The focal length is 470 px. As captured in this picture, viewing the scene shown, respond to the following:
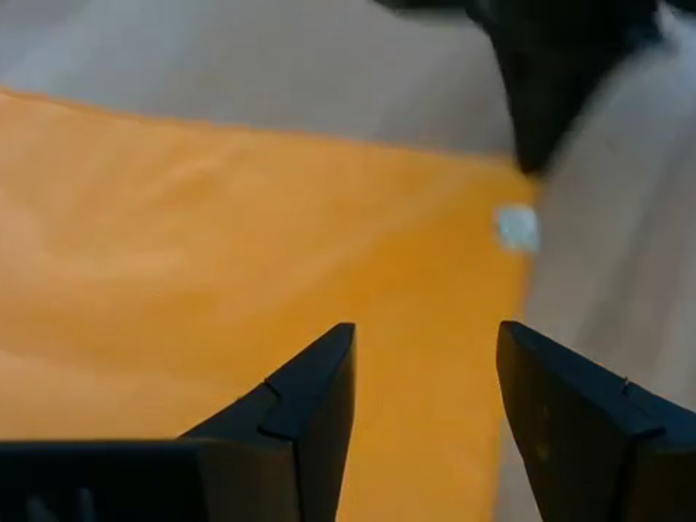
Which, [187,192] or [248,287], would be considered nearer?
[248,287]

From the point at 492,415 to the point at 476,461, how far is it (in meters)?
0.020

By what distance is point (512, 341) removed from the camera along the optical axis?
89 mm

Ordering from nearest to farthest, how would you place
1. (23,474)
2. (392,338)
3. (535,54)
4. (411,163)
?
(23,474), (535,54), (392,338), (411,163)

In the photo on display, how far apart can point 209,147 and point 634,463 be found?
0.863 ft

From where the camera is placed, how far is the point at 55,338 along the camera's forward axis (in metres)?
0.234

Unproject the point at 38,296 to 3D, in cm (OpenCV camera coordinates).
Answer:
(-15.6, 1.8, 24.5)

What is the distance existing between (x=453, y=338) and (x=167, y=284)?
14.3 cm

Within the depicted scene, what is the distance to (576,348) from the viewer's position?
0.677 feet

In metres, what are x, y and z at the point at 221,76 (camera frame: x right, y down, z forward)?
(-0.078, -0.115, 0.296)

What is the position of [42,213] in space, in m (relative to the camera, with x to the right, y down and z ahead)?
(-0.167, -0.026, 0.267)

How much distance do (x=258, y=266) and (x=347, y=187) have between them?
63mm

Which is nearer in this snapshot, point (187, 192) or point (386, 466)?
point (386, 466)

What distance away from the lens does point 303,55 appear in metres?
0.296

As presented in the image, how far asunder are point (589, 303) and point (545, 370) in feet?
0.528

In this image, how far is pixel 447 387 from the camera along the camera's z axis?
20.5 cm

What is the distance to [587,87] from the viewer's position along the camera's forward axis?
0.673 feet

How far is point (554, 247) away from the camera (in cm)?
22.7

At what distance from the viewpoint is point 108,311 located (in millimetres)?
238

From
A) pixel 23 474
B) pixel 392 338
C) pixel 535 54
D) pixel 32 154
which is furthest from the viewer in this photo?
pixel 32 154

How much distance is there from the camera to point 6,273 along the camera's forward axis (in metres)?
0.253

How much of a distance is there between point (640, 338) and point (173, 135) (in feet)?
0.884

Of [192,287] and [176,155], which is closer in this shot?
[192,287]
